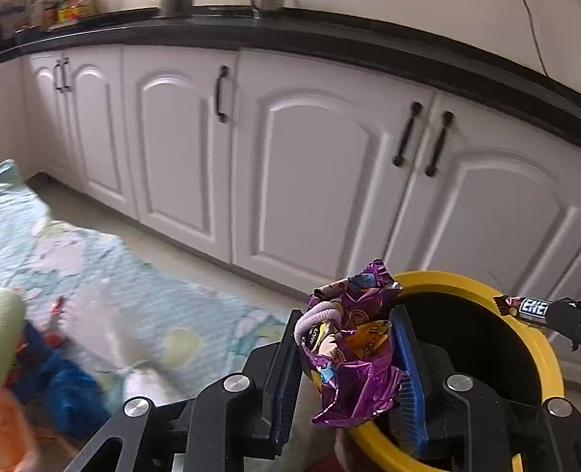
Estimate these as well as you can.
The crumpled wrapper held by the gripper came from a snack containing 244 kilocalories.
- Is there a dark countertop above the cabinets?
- Yes, a dark countertop runs along the top of the cabinets.
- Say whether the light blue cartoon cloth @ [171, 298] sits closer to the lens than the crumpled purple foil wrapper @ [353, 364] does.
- No
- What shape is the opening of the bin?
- Round
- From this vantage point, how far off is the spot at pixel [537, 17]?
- 648 mm
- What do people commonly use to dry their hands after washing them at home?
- A towel
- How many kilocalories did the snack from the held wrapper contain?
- The snack contained 244 kilocalories.
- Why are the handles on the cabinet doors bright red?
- The cabinet door handles are not red; they are black.
